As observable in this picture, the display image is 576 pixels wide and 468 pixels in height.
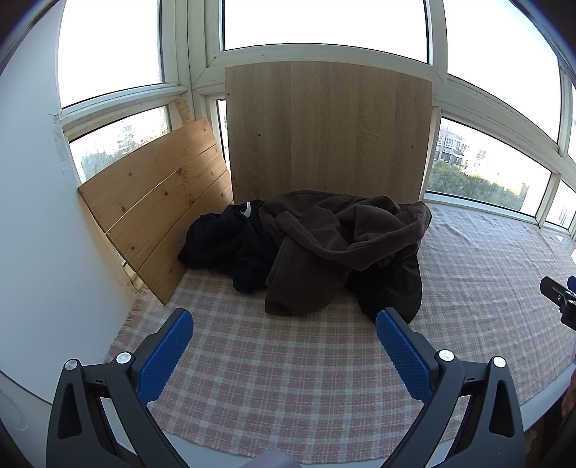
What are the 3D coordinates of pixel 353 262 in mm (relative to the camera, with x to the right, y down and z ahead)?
(89, 25, 275)

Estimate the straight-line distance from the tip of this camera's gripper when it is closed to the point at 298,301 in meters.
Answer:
0.208

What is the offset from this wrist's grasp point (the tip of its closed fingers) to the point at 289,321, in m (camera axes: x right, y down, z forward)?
(0.008, 0.093, 0.218)

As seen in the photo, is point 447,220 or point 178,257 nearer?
point 178,257

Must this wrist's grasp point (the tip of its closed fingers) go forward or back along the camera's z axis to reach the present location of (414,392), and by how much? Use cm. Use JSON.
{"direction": "back", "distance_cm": 7.1}

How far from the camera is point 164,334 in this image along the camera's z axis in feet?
0.262

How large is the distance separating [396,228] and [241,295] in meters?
0.285

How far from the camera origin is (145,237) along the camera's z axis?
34.0 cm

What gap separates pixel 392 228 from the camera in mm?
296

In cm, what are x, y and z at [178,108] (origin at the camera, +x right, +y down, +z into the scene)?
(-27.1, -34.4, 43.8)

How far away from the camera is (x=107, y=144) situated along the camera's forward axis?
303 mm

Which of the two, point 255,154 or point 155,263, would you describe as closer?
point 155,263

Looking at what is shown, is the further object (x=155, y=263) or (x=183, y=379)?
(x=155, y=263)

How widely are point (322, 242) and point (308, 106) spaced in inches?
14.36

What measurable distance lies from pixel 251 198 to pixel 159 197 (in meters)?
0.285

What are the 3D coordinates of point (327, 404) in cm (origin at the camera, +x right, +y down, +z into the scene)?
(5.9, 22.0, 24.1)

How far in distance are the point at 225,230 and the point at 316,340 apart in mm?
245

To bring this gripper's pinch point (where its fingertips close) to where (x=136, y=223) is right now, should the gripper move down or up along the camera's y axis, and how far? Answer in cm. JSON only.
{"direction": "up", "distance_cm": 7.1}

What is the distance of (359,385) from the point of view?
25.9 cm

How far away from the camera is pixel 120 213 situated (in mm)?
290

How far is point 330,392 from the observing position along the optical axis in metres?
0.255

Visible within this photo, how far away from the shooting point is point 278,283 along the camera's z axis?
1.047 feet

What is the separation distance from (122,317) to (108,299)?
52mm

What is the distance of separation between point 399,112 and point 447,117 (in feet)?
0.742

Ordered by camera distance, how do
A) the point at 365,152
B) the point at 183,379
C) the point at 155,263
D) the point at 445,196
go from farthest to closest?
the point at 445,196 > the point at 365,152 > the point at 155,263 > the point at 183,379

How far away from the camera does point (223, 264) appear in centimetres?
39.8

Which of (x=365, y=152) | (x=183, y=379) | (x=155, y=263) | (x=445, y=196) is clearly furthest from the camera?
(x=445, y=196)
